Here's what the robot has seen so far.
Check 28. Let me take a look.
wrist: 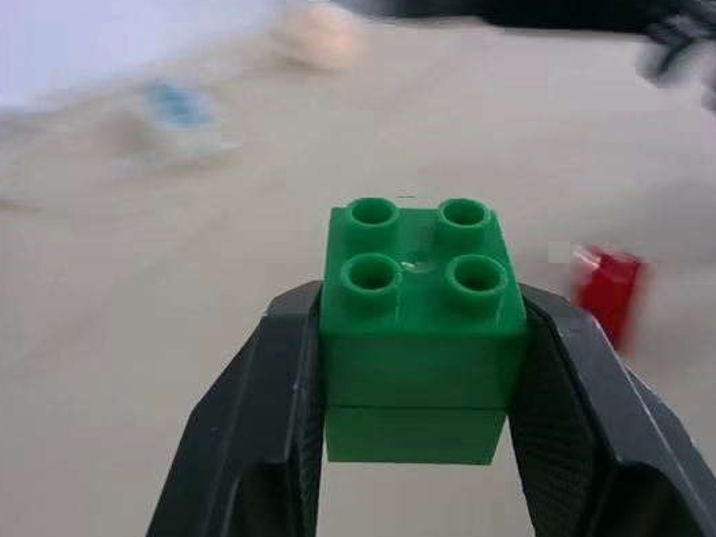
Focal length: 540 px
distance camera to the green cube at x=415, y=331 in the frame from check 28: 7.8 cm
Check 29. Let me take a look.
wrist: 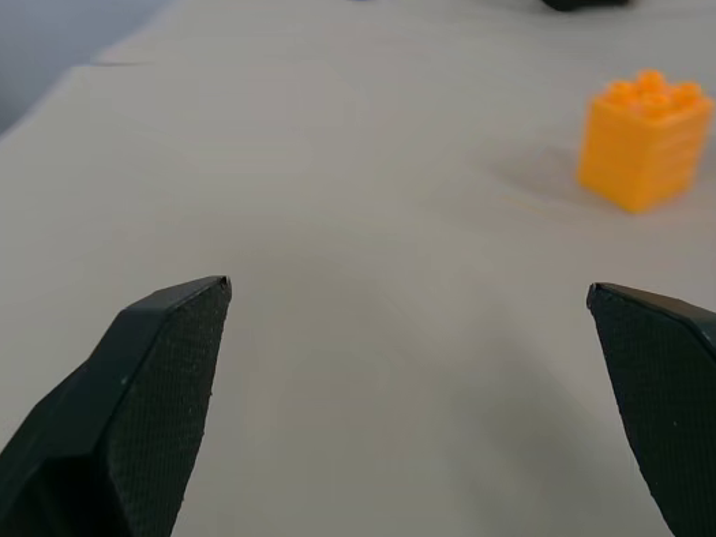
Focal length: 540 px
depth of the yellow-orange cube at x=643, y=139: 18.5 cm
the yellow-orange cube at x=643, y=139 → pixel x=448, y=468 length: 13.8 cm
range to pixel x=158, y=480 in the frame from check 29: 6.8 cm
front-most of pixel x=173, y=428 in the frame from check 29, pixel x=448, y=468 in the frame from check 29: pixel x=173, y=428 in the frame from check 29
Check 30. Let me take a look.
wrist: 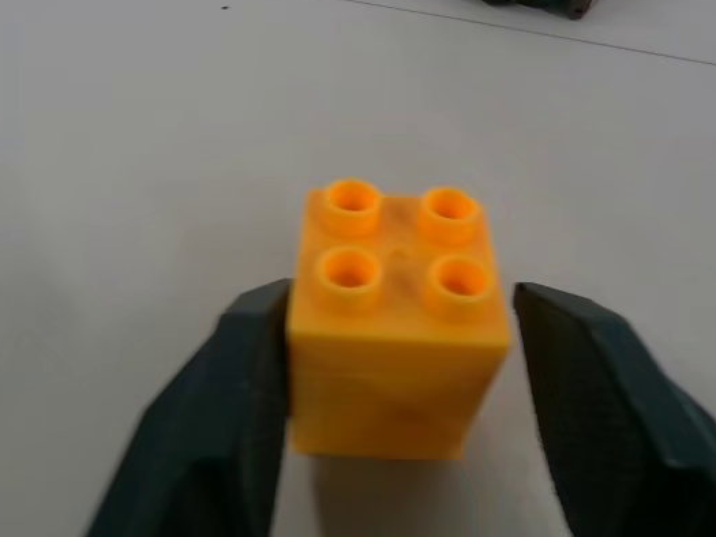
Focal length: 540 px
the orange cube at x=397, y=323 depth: 7.8 cm
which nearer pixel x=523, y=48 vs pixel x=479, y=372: pixel x=479, y=372
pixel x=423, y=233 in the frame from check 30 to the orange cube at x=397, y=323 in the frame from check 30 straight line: 1.8 cm
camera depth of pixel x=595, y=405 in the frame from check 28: 6.2 cm
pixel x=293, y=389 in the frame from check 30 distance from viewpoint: 8.7 cm
